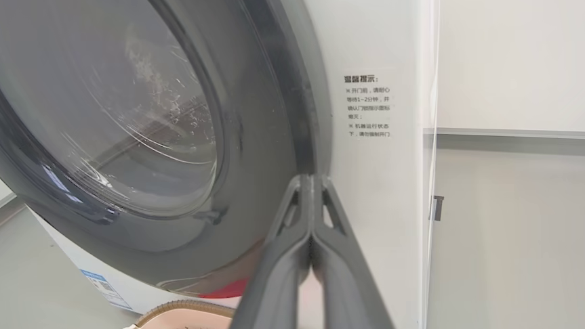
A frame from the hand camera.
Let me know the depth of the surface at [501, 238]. 0.543 metres
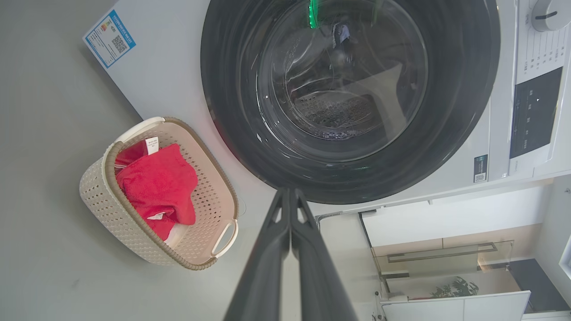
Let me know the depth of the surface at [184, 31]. 0.328 metres
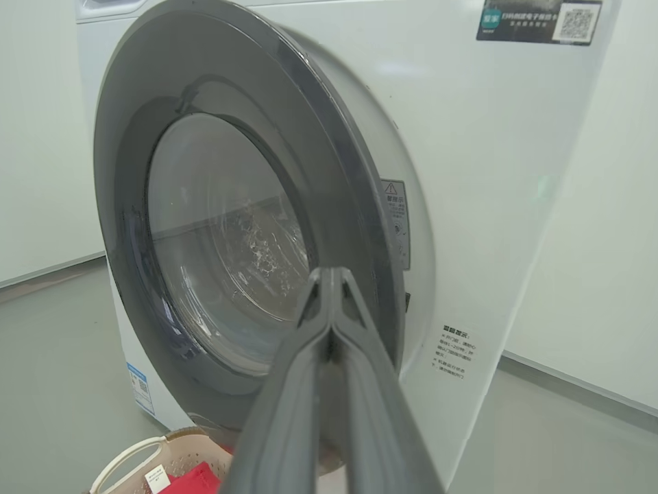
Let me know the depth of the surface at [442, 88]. 0.215 metres
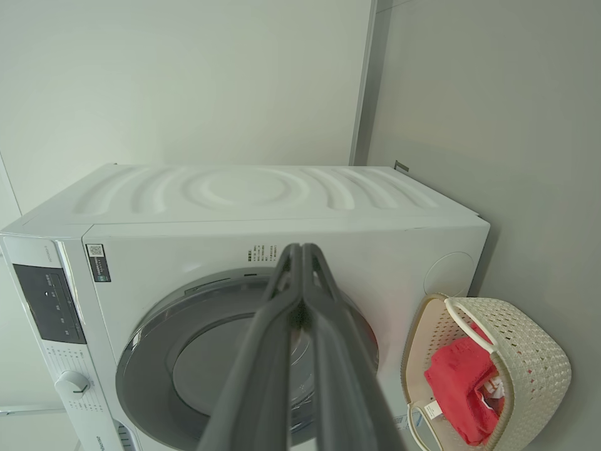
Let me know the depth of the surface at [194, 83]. 0.843 metres
